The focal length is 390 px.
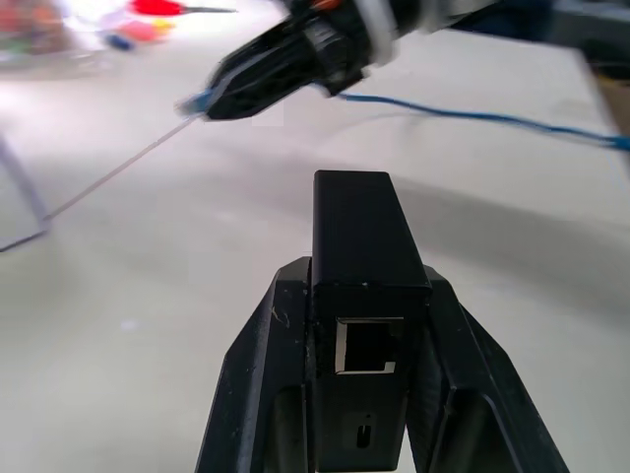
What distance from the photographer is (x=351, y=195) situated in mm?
90

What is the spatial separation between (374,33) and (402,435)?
7.10 inches

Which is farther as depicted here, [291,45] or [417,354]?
[291,45]

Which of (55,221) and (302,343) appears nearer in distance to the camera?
(302,343)

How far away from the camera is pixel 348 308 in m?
0.066

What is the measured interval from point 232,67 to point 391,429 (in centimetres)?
18.4

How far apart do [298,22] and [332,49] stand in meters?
0.022

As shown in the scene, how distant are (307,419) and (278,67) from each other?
176 millimetres

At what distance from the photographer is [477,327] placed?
2.70 inches

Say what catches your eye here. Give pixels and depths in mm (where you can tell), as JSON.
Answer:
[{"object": "small black box", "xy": [362, 259], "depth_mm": 71}, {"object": "cable", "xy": [472, 115]}]

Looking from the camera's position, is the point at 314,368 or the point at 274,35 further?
the point at 274,35

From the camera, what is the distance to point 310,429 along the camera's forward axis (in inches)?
2.43

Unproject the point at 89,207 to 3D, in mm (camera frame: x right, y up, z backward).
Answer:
(-147, 20, -252)

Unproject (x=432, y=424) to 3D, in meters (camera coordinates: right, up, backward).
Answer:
(0.019, -0.031, -0.063)

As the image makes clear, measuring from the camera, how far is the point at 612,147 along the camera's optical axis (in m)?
0.351

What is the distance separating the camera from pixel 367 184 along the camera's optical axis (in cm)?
9.4

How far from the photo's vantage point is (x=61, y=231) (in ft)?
0.765

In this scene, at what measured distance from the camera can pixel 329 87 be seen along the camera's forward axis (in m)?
0.207
